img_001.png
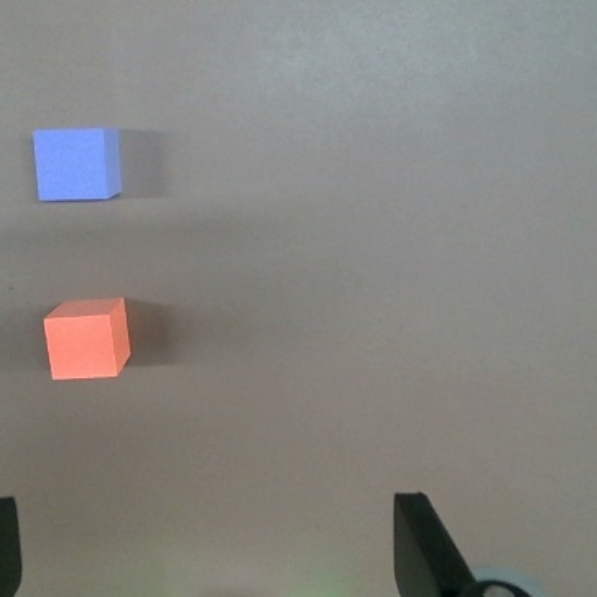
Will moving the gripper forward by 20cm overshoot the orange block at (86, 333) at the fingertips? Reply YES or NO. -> NO
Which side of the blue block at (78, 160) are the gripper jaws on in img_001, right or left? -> right
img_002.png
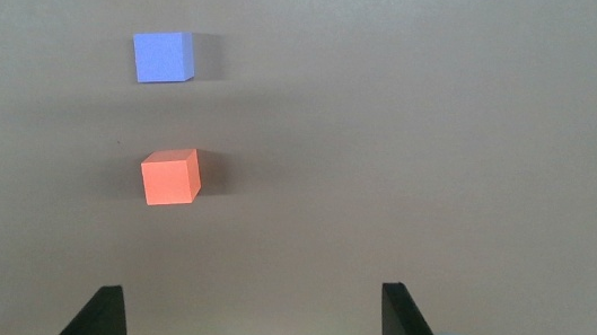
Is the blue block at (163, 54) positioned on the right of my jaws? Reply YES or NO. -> NO
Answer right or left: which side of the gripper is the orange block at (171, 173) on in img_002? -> left
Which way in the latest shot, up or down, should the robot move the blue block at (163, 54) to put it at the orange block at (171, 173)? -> down
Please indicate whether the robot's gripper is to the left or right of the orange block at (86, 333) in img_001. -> right
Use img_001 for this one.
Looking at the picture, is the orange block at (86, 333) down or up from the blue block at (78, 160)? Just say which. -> down
